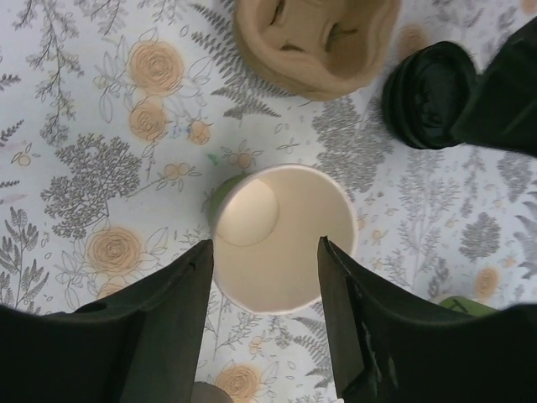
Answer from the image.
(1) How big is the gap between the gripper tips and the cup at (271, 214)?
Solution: 0.15 m
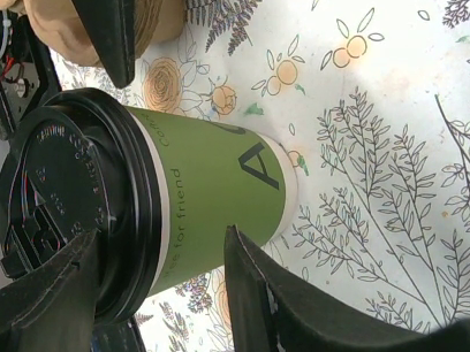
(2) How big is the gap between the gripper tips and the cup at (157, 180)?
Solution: 0.02 m
